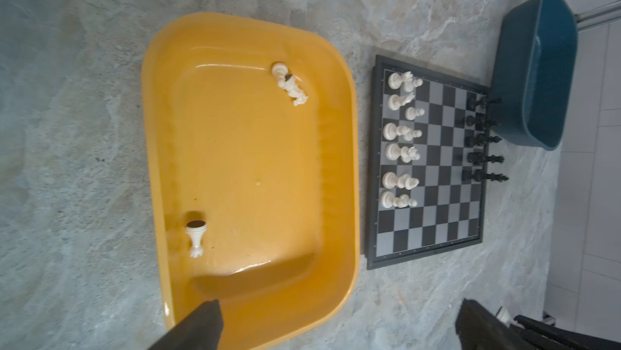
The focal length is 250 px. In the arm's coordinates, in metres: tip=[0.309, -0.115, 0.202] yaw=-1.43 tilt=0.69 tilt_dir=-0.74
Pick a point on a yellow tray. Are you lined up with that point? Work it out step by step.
Yellow tray: at (254, 160)
Going straight down, the gripper lands at: (234, 215)
Offset right in the image ~ 0.019 m
Offset up in the image ~ 0.050 m
Image right, in the arm's axes = (cos(yaw), sin(yaw)) = (cos(-1.43), sin(-1.43)) = (0.140, -0.990)
Image up, in the arm's axes = (-sin(yaw), cos(yaw)) = (0.990, 0.140)
Move = offset right * image right + offset up * image up = 0.019 * (0.140, -0.990) + 0.050 * (0.990, 0.140) = (0.052, -0.012) m
Target = tip + move = (0.309, -0.115) + (0.052, -0.012) = (0.361, -0.127) m
Distance to move = sqrt(0.052**2 + (-0.012)**2) = 0.053 m
Lined up (within 0.02 m)? 0.053 >= 0.02, so no
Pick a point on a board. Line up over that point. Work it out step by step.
Board: at (409, 234)
Going straight down, the gripper lands at: (234, 215)
Offset right in the image ~ 0.223 m
Offset up in the image ~ -0.050 m
Image right, in the arm's axes = (cos(yaw), sin(yaw)) = (cos(-1.43), sin(-1.43)) = (0.140, -0.990)
Image up, in the arm's axes = (-sin(yaw), cos(yaw)) = (0.990, 0.140)
Move = offset right * image right + offset up * image up = 0.223 * (0.140, -0.990) + (-0.050) * (0.990, 0.140) = (-0.018, -0.228) m
Target = tip + move = (0.309, -0.115) + (-0.018, -0.228) = (0.291, -0.343) m
Distance to move = sqrt((-0.018)**2 + (-0.228)**2) = 0.229 m
Lined up already (within 0.02 m)? 0.229 >= 0.02, so no
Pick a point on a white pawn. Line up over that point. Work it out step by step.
White pawn: at (412, 111)
Going straight down, the gripper lands at: (234, 215)
Offset right in the image ~ 0.213 m
Offset up in the image ~ 0.106 m
Image right, in the arm's axes = (cos(yaw), sin(yaw)) = (cos(-1.43), sin(-1.43)) = (0.140, -0.990)
Image up, in the arm's axes = (-sin(yaw), cos(yaw)) = (0.990, 0.140)
Move = offset right * image right + offset up * image up = 0.213 * (0.140, -0.990) + 0.106 * (0.990, 0.140) = (0.135, -0.196) m
Target = tip + move = (0.309, -0.115) + (0.135, -0.196) = (0.444, -0.311) m
Distance to move = sqrt(0.135**2 + (-0.196)**2) = 0.238 m
Lined up already (within 0.02 m)? 0.238 >= 0.02, so no
